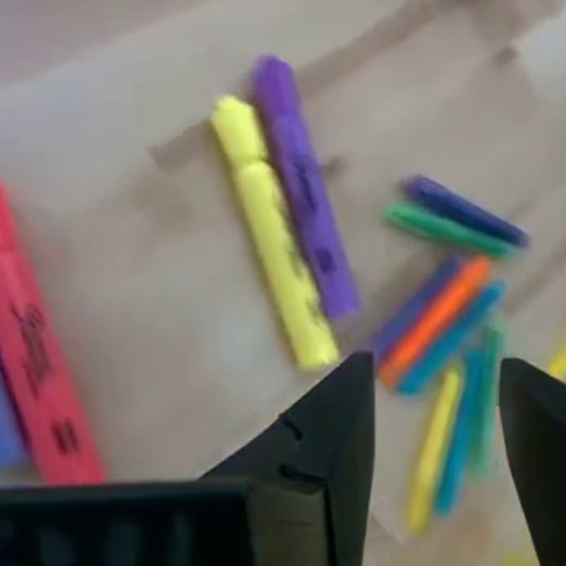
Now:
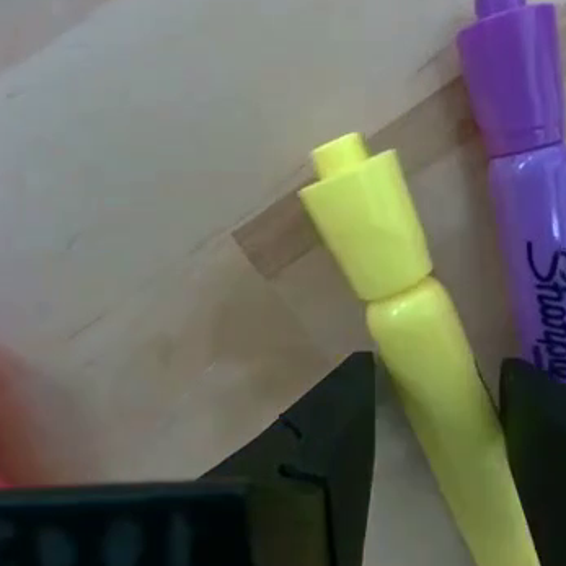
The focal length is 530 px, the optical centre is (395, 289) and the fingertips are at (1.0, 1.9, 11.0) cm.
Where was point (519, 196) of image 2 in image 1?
[283, 137]
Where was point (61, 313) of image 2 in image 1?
[64, 181]
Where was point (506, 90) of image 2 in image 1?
[276, 94]
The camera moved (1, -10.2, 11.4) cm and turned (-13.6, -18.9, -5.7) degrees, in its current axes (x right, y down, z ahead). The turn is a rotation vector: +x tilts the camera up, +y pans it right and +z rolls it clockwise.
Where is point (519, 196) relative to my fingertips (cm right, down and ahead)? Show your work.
Same point in image 1: (283, 137)
Lens distortion: small
Corrected for the turn = (283, 137) rotated by (13.6, 18.9, 5.7) degrees = (482, -13)
Disparity in y = -13 - 196 = -209 px
Pixels from centre = -13 - 289 = -302 px
Depth = (focal length × move down - pixels from centre × move ahead) / disparity = (530 × (-10.2) - (-302) × 11.4) / (-209) = (-5406 - (-3442.8)) / (-209) = -1963.2 / (-209) = 9.4 cm
Right of the camera = (x - centre x) × depth / focal length = (519 - 395) × 9.4 / 530 = 2.2 cm
Down from the camera = (y - centre y) × depth / focal length = (196 - 289) × 9.4 / 530 = -1.6 cm
Offset = (right, down, depth) - fingertips = (2.2, -1.6, 9.4) - (1.0, 1.9, 11.0) = (1.2, -3.5, -1.6) cm
If I closed now, would that point be between the fingertips? no
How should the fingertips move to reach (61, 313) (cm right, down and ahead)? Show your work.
Same point in image 1: (64, 181)
Lens distortion: small
Corrected for the turn = (64, 181) rotated by (13.6, 18.9, 5.7) degrees = (273, 41)
Disparity in y = 41 - 313 = -272 px
Pixels from centre = 41 - 289 = -248 px
Depth = (focal length × move down - pixels from centre × move ahead) / disparity = (530 × (-10.2) - (-248) × 11.4) / (-272) = (-5406 - (-2827.2)) / (-272) = -2578.8 / (-272) = 9.5 cm
Right of the camera = (x - centre x) × depth / focal length = (61 - 395) × 9.5 / 530 = -6.0 cm
Down from the camera = (y - centre y) × depth / focal length = (313 - 289) × 9.5 / 530 = 0.4 cm
Offset = (right, down, depth) - fingertips = (-6.0, 0.4, 9.5) - (1.0, 1.9, 11.0) = (-7.0, -1.5, -1.5) cm
If I closed now, would that point be between the fingertips? no
